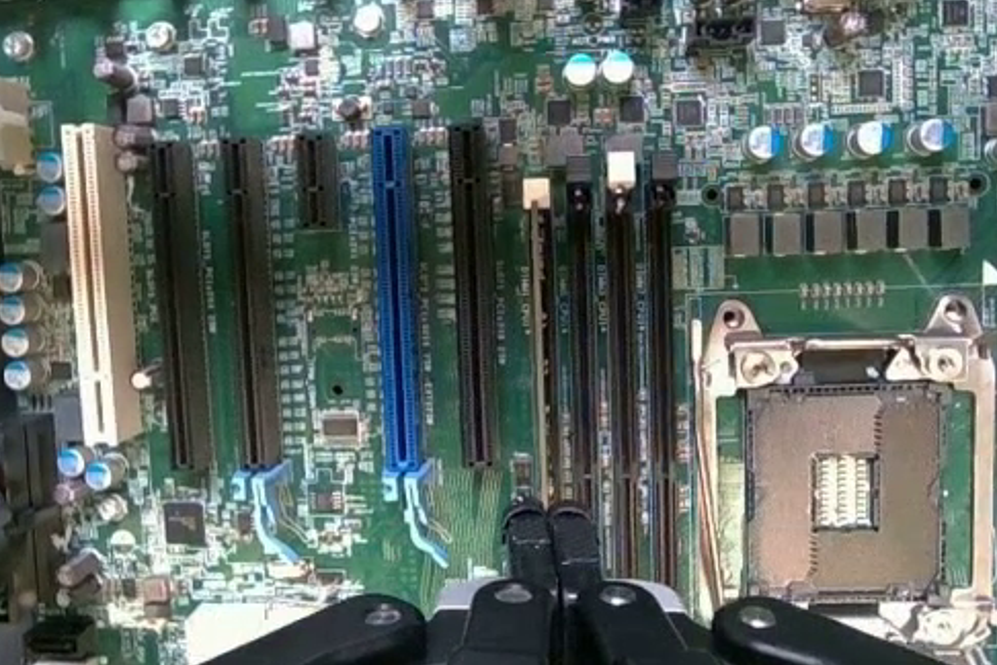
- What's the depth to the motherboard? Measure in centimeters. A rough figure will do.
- About 21 centimetres from the camera.
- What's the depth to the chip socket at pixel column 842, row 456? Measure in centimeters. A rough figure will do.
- About 21 centimetres from the camera.
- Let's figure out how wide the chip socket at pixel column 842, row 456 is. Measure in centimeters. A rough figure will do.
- It measures about 5 centimetres.
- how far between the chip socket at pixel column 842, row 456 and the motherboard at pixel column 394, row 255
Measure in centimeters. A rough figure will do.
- Just about 13 centimetres.
